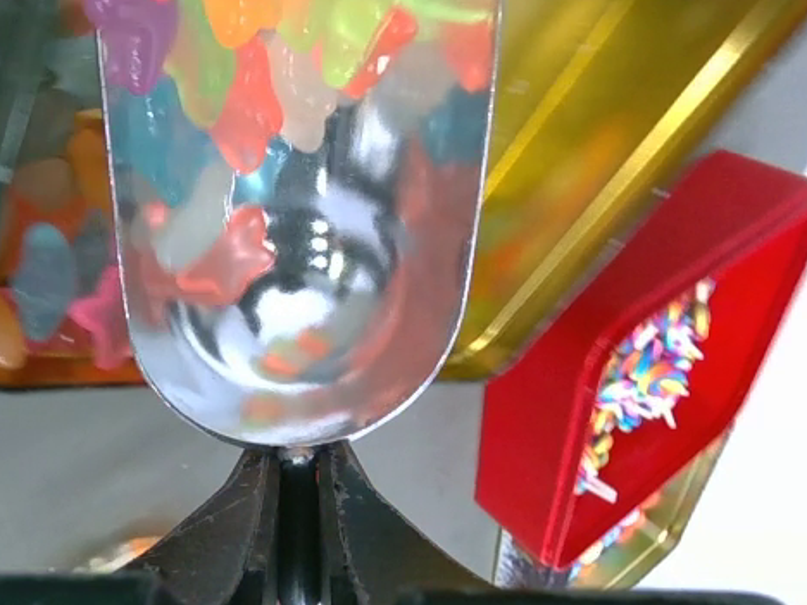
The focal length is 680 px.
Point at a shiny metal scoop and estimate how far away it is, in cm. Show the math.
Pixel: (294, 286)
Edge pixels: (117, 245), (472, 243)
Size in pixels = √((472 − 117)² + (245 − 243)²) = 355 px
Actual size ≈ 6.0 cm
Distance = focal length × actual size ÷ size in pixels = 680 × 6.0 ÷ 355 = 11.5 cm
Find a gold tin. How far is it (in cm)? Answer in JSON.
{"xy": [638, 31], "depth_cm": 19.2}
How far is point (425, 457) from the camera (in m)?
0.345
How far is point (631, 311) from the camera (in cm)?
27.2
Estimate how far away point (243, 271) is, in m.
0.110
